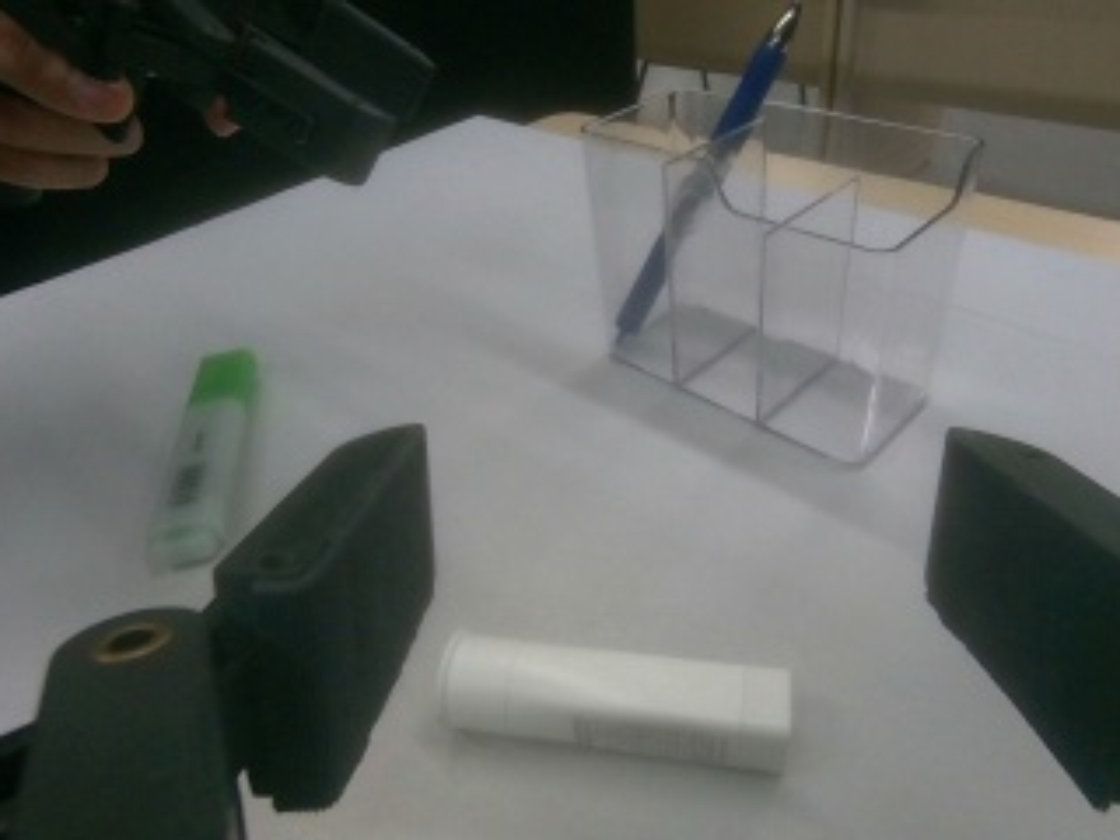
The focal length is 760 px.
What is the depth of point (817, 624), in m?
0.22
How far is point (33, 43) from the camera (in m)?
0.23
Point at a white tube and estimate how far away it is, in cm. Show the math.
Location: (659, 708)
Edges: (438, 682), (789, 722)
Apparent span = √((789 - 438)² + (722 - 682)²) = 353 px
Real span ≈ 8.8 cm
Depth = focal length · real span / apparent span = 760 · 8.8 / 353 = 18.9 cm
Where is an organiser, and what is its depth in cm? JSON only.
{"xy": [778, 229], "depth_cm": 23.7}
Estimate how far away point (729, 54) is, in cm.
176.8
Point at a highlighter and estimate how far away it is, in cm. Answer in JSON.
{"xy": [187, 533], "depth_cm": 25.6}
